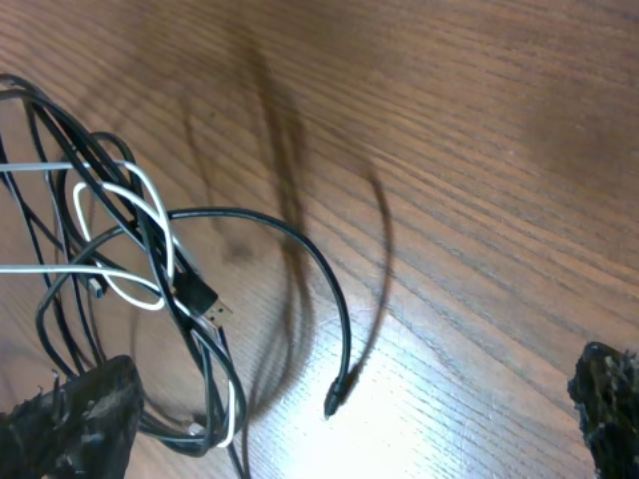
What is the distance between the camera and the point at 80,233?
1.191 ft

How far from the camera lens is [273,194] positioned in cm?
27.7

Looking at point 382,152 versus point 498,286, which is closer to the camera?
point 498,286

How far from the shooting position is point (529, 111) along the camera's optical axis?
0.208 meters

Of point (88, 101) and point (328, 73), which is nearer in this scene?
point (328, 73)

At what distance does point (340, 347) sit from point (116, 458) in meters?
0.176

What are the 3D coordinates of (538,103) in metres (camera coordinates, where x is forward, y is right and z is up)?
(0.206, 0.109, 0.068)

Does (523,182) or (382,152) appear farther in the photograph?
(382,152)

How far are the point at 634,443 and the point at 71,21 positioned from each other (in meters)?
0.454

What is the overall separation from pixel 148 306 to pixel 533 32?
29.0cm

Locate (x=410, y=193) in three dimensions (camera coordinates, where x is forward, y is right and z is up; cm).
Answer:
(23.6, 5.1, 2.5)

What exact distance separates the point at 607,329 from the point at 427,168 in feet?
0.385

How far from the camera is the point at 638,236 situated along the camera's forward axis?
18.7cm

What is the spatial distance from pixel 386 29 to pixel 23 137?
34.3 centimetres

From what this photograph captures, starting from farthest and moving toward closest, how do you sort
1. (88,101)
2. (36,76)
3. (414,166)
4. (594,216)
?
1. (36,76)
2. (88,101)
3. (414,166)
4. (594,216)

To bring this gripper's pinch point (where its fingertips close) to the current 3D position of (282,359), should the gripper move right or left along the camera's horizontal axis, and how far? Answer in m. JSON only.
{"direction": "left", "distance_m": 0.028}

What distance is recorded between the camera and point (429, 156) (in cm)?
23.1

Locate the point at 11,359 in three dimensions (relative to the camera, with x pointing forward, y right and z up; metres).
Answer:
(0.411, -0.281, -0.110)

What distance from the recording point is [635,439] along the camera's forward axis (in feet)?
0.240

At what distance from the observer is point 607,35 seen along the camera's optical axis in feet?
0.630

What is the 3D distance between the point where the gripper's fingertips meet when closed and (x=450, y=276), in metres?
0.147

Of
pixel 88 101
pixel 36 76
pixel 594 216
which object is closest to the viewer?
pixel 594 216

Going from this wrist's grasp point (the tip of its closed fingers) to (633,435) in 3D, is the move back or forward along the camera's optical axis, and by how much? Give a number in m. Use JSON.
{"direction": "back", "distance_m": 0.022}

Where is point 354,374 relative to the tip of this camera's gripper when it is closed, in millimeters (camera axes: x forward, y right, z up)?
(157, 15, -45)

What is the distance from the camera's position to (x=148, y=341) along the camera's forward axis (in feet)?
1.081

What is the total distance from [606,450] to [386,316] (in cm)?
16.3

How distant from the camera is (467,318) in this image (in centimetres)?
22.2
